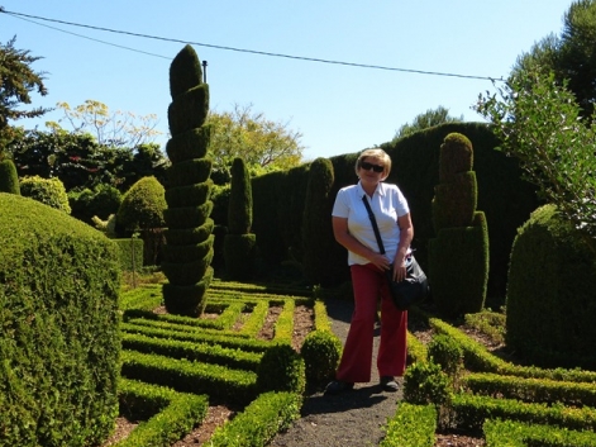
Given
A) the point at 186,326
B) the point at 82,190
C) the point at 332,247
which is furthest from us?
the point at 82,190

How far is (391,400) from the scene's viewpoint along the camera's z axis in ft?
14.8

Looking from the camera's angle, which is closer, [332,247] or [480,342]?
[480,342]

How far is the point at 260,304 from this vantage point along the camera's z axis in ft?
31.1

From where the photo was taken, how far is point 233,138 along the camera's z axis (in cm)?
3935

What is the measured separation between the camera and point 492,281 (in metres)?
10.3

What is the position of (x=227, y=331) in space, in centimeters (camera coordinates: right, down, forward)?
(-93, 141, 731)

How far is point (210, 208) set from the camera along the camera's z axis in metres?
9.01

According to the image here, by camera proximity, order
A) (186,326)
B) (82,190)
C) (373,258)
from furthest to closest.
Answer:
(82,190) > (186,326) > (373,258)

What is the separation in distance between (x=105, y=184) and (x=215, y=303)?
15.6 metres

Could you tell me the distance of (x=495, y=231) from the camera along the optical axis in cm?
1020

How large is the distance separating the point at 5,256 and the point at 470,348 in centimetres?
437

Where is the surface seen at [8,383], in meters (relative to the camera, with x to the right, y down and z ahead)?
(-1.50, 0.82, 2.88)

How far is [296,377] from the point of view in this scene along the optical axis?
4.41 m

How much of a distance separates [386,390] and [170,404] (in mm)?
1770

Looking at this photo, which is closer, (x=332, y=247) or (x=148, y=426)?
(x=148, y=426)

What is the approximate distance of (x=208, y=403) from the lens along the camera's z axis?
451 cm

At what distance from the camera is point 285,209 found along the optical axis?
16728mm

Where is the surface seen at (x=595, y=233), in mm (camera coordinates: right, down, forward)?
(1478, 50, 2784)

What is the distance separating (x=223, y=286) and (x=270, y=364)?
795 centimetres

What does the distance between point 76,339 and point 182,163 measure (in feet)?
17.5

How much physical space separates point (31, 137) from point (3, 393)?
2466cm

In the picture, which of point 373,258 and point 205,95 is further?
point 205,95
